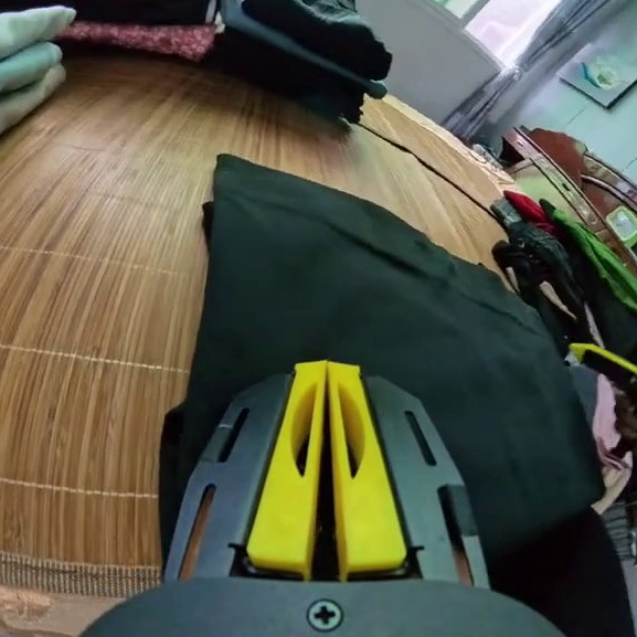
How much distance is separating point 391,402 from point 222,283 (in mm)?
134

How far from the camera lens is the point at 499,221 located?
2.983ft

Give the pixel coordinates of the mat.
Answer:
(44, 275)

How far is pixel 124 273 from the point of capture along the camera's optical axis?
0.190m

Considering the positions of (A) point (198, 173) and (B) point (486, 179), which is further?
(B) point (486, 179)

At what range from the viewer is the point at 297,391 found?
0.105 m

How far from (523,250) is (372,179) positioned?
1.370ft

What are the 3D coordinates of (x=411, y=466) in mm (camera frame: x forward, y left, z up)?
(75, -25, -39)

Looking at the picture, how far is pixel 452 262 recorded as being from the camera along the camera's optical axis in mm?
426

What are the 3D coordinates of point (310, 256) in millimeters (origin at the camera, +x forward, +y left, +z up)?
(256, 6, 51)

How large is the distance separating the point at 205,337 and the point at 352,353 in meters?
0.105

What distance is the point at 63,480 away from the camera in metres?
0.107

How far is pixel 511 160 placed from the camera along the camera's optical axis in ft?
6.112

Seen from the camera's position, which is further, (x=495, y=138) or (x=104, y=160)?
(x=495, y=138)

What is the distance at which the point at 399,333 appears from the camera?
265mm

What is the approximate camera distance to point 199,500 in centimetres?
6.5

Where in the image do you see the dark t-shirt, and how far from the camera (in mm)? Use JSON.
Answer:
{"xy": [364, 319], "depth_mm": 250}

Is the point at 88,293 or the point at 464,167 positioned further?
the point at 464,167

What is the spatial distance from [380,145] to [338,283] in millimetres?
563
